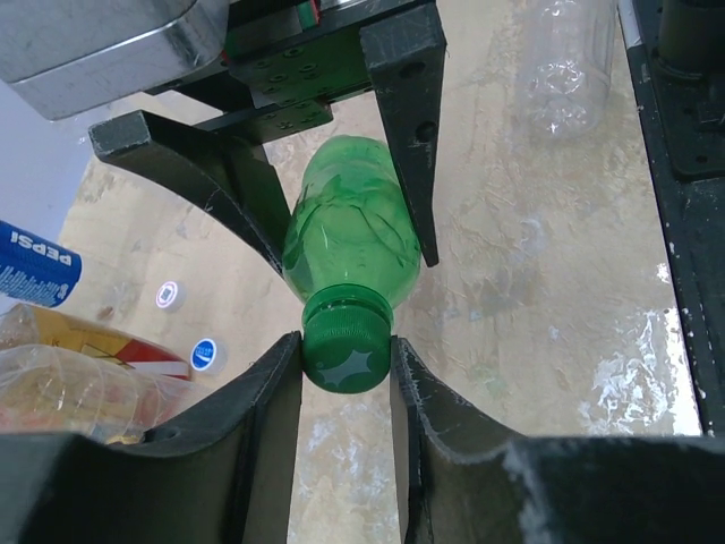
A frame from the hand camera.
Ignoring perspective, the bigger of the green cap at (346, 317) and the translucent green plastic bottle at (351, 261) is the translucent green plastic bottle.
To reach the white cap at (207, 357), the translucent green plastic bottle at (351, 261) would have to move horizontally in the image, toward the left.
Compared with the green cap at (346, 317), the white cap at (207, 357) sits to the left in the photo.
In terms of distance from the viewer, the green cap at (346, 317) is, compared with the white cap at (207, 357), closer.
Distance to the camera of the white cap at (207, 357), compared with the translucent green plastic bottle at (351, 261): farther.
